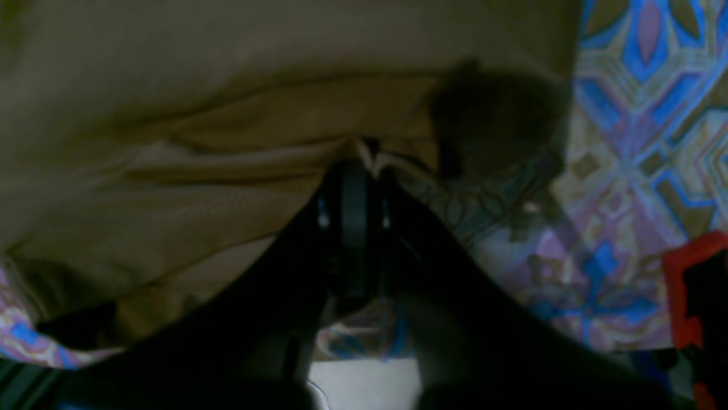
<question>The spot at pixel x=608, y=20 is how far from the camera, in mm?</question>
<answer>93 millimetres</answer>
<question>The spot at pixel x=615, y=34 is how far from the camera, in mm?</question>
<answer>94 millimetres</answer>
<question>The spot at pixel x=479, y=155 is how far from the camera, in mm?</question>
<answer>110 millimetres</answer>
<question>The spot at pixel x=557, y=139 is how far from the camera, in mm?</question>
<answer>108 millimetres</answer>
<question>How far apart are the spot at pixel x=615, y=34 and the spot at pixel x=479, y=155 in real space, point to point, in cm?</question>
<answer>5.2 centimetres</answer>
